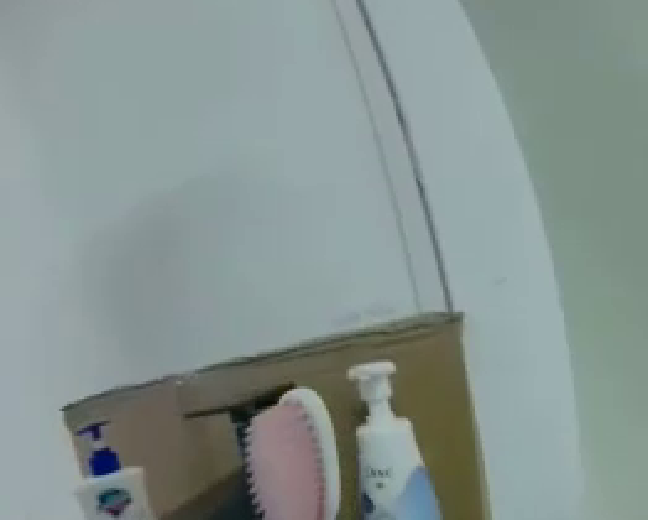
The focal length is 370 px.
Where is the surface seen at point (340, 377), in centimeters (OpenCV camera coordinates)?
(1.5, 10.7, 33.4)

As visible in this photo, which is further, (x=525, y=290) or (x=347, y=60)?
(x=347, y=60)

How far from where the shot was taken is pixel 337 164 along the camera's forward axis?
41.1 cm

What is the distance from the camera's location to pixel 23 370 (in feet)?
1.937

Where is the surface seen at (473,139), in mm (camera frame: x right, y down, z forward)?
(132, -113, 339)

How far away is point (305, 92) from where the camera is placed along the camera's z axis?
44.2cm

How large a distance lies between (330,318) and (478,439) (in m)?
0.187

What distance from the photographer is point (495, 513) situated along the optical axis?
0.867 ft

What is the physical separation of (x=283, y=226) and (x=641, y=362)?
48.1 centimetres

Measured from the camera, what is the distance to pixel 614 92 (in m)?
0.452

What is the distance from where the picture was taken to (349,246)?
0.390 m

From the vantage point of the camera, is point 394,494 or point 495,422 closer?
point 394,494

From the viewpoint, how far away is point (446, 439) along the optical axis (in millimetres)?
284

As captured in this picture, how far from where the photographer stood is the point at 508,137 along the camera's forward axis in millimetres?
328

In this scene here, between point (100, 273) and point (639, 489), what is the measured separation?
837mm

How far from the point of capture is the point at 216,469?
0.371 metres

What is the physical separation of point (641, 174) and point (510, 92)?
20.5cm

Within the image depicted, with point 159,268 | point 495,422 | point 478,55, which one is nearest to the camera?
point 495,422

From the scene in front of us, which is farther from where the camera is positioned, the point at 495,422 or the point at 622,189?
the point at 622,189

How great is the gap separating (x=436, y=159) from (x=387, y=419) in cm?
23.6

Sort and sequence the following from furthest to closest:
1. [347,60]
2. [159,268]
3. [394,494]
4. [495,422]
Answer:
[159,268] > [347,60] > [495,422] > [394,494]

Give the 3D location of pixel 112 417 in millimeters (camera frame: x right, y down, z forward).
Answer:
(-306, 206, 457)

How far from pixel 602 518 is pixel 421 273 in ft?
1.408
